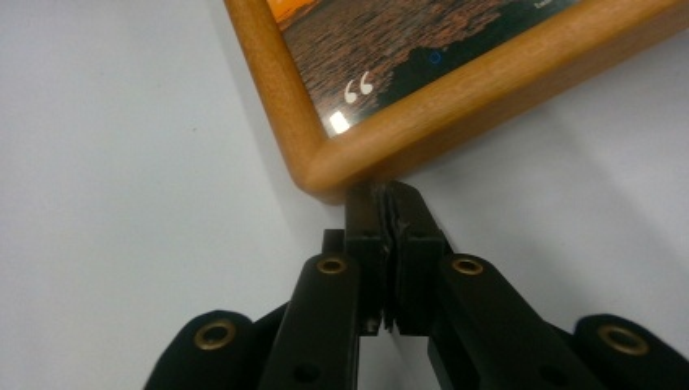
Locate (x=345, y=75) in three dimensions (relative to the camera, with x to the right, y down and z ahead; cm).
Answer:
(0.1, -4.5, 13.3)

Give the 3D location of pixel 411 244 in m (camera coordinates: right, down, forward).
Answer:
(0.015, 0.010, 0.075)

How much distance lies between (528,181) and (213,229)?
0.361 feet

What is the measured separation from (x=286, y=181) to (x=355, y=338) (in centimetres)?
8.0

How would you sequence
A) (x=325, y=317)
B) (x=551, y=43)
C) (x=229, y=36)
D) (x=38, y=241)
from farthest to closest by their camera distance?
(x=229, y=36)
(x=38, y=241)
(x=551, y=43)
(x=325, y=317)

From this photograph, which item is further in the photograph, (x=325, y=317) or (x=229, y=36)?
(x=229, y=36)

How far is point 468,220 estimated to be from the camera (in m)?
0.12

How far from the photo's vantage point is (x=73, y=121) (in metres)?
0.14

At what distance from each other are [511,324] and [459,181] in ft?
0.24

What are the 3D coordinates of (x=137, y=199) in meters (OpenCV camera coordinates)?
(-0.075, 0.001, 0.127)

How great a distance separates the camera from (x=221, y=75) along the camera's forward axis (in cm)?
14.6

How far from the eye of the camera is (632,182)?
0.12 metres

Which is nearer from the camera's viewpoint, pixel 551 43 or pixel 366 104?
pixel 551 43

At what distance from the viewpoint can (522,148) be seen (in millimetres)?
126

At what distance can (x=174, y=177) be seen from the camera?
13.0cm

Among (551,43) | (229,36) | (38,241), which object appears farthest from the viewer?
(229,36)

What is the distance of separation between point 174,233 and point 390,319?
81mm

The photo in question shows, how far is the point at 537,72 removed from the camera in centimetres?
10.3

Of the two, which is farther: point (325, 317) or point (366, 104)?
point (366, 104)

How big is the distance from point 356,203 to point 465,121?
0.05 metres

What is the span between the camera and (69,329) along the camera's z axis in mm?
111

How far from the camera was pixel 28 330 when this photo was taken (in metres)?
0.11

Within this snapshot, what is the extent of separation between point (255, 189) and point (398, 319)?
2.80 inches
